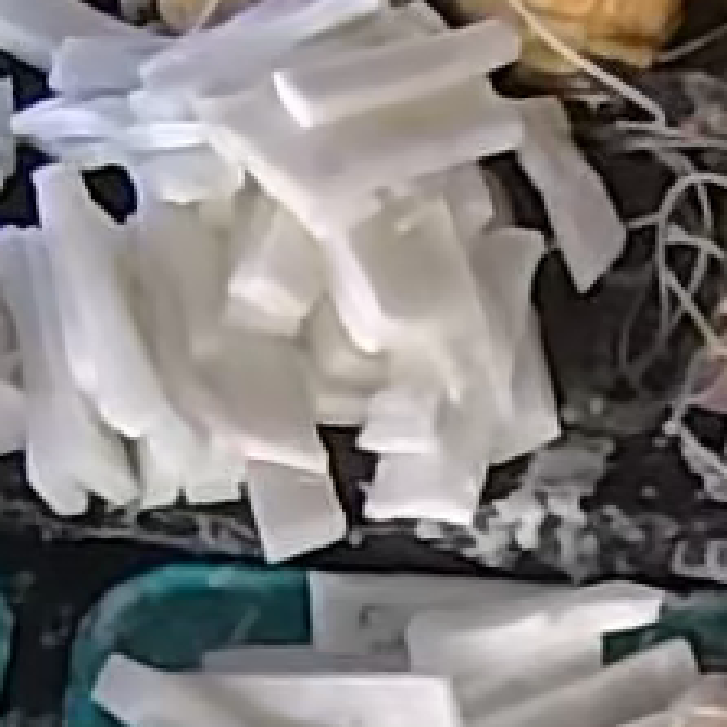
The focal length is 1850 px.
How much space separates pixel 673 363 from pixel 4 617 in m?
0.243

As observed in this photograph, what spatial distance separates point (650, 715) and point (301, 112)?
0.226 meters

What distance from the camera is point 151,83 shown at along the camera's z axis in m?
0.676

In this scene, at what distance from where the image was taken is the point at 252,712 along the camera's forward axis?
0.592 metres

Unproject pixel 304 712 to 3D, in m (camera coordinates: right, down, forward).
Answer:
(-0.018, 0.111, 0.584)

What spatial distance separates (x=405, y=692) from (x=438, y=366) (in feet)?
0.355

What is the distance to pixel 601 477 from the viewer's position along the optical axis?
0.615 meters

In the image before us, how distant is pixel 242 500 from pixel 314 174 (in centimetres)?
11.0

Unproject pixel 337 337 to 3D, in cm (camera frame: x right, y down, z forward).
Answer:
(-0.9, -0.9, 62.2)

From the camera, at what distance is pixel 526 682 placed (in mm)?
598

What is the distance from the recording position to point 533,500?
0.611m

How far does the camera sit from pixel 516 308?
0.624m

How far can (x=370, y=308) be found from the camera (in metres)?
0.600

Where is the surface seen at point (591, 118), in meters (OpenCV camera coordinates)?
(0.081, -0.087, 0.680)

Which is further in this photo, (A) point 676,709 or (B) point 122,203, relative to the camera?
(B) point 122,203

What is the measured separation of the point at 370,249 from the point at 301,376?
48 mm

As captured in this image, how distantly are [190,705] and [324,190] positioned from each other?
17.3 cm

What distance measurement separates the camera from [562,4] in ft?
2.181

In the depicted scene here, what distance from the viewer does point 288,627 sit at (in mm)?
625
